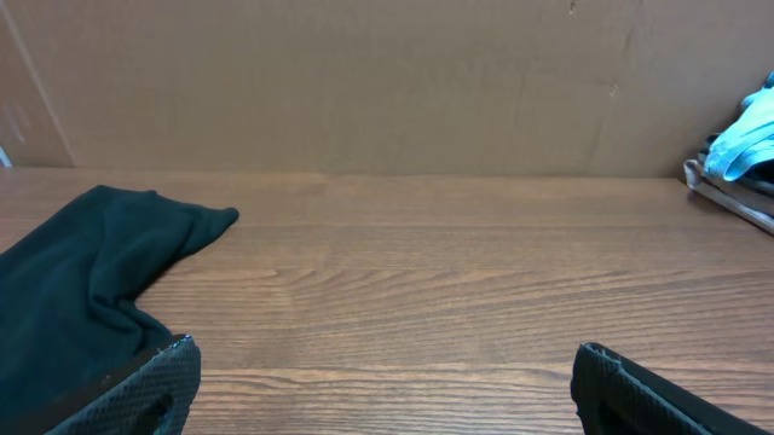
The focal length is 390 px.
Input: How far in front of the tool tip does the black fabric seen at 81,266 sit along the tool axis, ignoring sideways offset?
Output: 23.2 centimetres from the fingertips.
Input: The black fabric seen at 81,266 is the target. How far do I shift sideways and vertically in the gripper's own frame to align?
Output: It's 28.3 centimetres left and 12.6 centimetres down in the gripper's frame.
